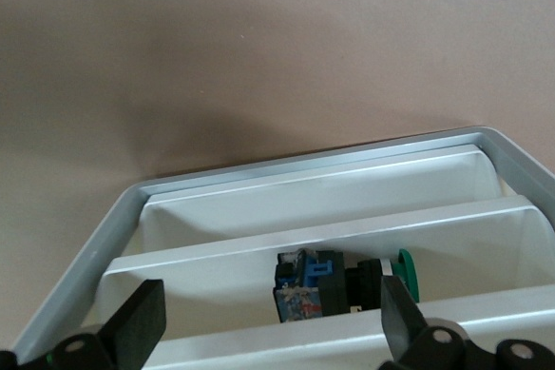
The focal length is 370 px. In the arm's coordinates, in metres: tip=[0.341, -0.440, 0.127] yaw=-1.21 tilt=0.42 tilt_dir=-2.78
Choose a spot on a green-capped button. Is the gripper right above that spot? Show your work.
Green-capped button: pixel (347, 285)
Where the gripper would land: (283, 143)
Offset right in the image ≈ 0.036 m
Offset up in the image ≈ -0.024 m
Image right, in the arm's axes = (cos(yaw), sin(yaw)) = (cos(-1.21), sin(-1.21)) = (0.353, -0.936)
Image up, in the arm's axes = (-sin(yaw), cos(yaw)) = (0.936, 0.353)
Move = offset right × image right + offset up × image up = 0.036 × (0.353, -0.936) + (-0.024) × (0.936, 0.353) = (-0.010, -0.042) m
Goal = tip + move = (0.341, -0.440) + (-0.010, -0.042) = (0.331, -0.482) m
Length of the move = √((-0.010)² + (-0.042)²) = 0.043 m
Lined up (within 0.02 m)? 0.043 ≥ 0.02, so no
